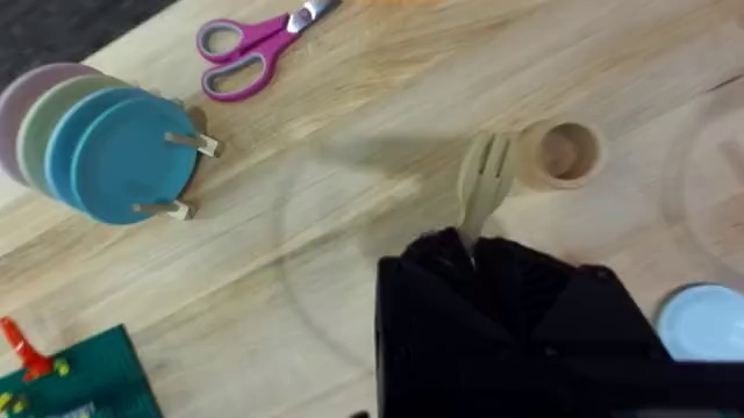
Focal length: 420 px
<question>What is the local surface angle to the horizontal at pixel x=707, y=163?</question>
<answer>0 degrees</answer>
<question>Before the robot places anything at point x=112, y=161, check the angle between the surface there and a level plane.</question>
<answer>79 degrees</answer>
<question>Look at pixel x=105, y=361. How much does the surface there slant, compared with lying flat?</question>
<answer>2 degrees</answer>
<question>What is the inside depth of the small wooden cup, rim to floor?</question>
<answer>4.9 cm</answer>
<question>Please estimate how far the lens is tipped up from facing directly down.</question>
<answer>6 degrees</answer>
